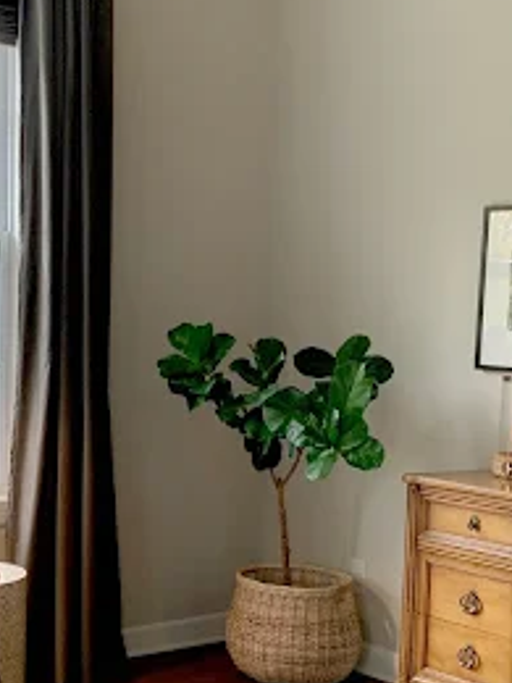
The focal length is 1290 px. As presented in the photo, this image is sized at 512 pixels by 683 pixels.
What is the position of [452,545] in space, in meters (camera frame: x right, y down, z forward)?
(0.55, 0.57, 3.65)

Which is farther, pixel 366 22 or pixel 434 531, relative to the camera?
pixel 366 22

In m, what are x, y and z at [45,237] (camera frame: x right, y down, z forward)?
(-0.67, -0.33, 4.13)

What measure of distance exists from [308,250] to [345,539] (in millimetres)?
1072

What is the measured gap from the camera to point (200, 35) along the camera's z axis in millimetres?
4737

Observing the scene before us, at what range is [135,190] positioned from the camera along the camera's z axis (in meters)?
4.56

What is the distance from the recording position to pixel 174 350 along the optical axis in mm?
4702

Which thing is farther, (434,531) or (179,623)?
(179,623)

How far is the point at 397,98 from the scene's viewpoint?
4.54 m

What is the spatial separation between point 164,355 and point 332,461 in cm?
89

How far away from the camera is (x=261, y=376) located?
14.3 ft

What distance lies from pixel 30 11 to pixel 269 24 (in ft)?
3.66

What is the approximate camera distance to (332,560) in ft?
15.5

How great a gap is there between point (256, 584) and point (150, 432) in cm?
70

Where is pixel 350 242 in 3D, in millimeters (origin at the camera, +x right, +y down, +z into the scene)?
(334, -349, 4703)

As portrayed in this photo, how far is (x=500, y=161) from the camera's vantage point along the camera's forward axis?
166 inches

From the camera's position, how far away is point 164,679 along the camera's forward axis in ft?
14.2

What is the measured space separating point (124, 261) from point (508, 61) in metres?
1.42

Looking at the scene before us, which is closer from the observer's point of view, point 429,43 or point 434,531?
point 434,531

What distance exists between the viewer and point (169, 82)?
15.3 feet

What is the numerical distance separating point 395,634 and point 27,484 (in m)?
1.38
